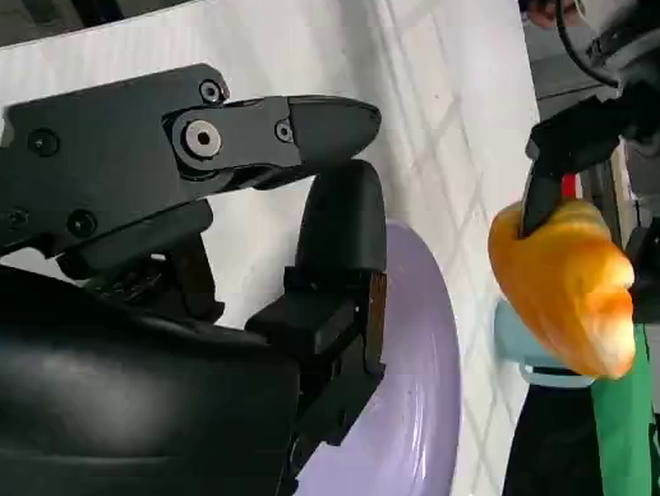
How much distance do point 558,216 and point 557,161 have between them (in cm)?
3.0

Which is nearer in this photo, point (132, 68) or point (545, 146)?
point (132, 68)

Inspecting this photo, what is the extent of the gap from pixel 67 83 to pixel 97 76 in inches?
0.53

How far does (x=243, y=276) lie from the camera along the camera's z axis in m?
0.242

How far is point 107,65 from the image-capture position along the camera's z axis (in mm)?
188

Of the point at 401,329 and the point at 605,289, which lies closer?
the point at 605,289

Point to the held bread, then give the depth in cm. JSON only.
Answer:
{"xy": [567, 284], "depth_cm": 25.9}

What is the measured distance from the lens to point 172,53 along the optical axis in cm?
21.4

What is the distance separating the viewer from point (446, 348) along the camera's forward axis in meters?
0.367

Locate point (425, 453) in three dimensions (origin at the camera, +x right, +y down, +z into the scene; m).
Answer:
(0.066, 0.143, 0.350)

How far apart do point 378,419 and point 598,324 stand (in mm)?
147

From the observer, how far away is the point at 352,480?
11.78 inches

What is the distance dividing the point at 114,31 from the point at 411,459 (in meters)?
0.311

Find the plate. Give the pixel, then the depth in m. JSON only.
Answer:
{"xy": [407, 444], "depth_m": 0.346}

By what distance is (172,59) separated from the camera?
214 millimetres

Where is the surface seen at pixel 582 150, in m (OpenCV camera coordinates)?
(0.135, -0.052, 0.272)

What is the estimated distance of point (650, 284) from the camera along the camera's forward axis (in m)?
0.287

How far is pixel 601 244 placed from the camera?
10.16 inches

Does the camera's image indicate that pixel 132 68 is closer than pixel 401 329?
Yes
